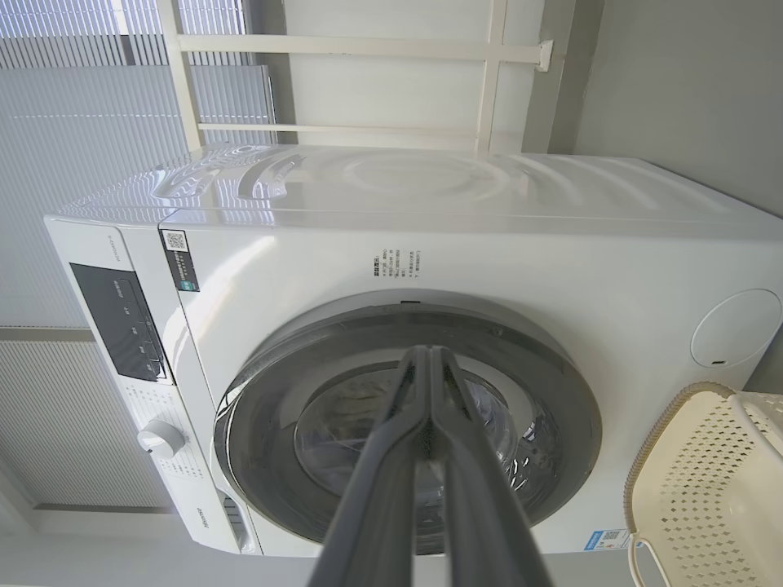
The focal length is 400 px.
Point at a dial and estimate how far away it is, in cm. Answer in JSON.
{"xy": [160, 439], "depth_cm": 48.7}
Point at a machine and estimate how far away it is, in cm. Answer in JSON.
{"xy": [548, 261], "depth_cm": 38.3}
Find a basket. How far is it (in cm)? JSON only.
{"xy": [751, 490], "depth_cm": 50.0}
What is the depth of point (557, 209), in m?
0.427
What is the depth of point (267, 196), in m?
0.427
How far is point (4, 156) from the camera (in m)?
1.017
